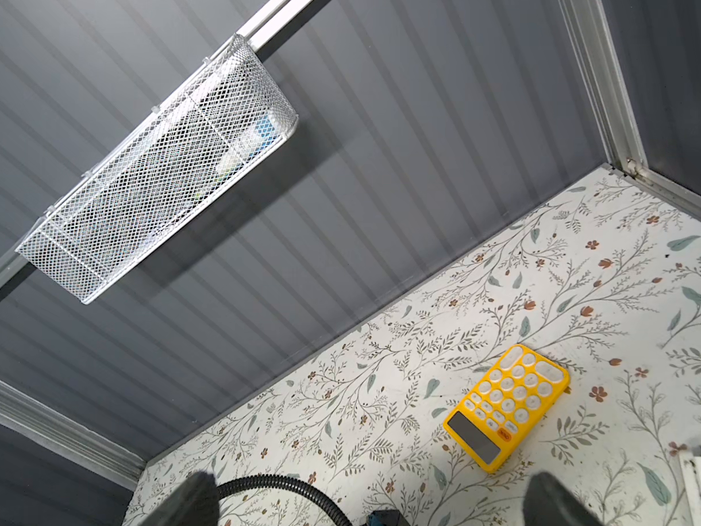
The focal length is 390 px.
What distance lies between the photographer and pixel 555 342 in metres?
0.46

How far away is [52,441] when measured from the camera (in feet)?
2.79

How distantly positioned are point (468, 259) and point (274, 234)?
33.9 cm

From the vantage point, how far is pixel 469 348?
0.54 metres

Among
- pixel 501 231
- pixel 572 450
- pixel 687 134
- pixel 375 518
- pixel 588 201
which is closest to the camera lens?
pixel 375 518

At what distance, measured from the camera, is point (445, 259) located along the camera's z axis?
2.365ft

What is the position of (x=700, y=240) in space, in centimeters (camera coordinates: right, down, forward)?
(40.8, -2.4, 42.6)

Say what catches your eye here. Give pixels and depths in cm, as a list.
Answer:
- yellow calculator (508, 408): 42.7 cm

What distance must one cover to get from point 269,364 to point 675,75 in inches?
31.21

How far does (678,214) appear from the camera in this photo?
0.46 meters

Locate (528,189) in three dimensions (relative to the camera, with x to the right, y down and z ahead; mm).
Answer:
(311, -119, 657)

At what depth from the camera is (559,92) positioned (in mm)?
580

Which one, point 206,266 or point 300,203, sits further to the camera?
point 206,266

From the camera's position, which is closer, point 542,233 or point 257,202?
point 542,233

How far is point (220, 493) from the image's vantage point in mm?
310

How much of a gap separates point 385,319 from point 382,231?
151mm

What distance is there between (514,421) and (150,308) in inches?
25.58

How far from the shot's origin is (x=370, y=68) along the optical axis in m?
0.56
